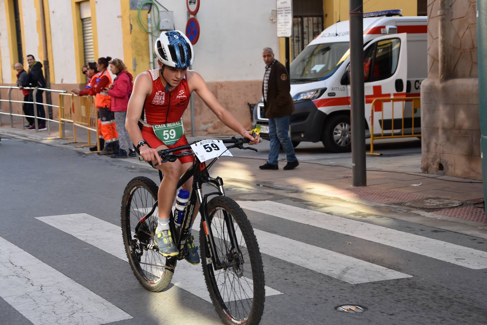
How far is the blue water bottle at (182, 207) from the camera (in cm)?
433.6
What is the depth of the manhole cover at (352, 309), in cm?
423.0
